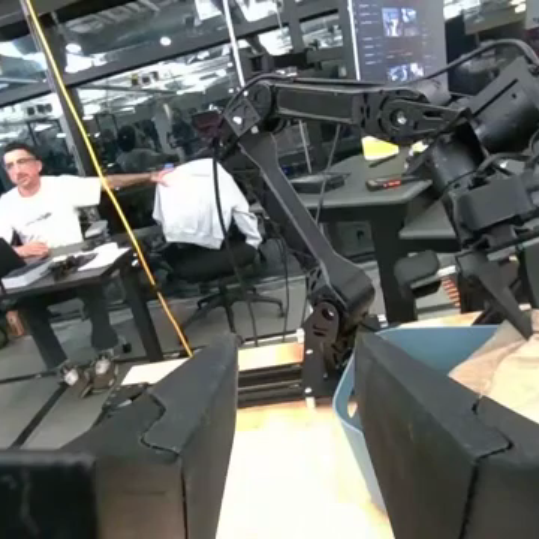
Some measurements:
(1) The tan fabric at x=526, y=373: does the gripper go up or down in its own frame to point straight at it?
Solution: Down.
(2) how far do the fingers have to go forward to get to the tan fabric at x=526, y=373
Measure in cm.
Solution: Approximately 24.8 cm.
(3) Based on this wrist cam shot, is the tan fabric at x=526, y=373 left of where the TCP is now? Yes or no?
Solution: No
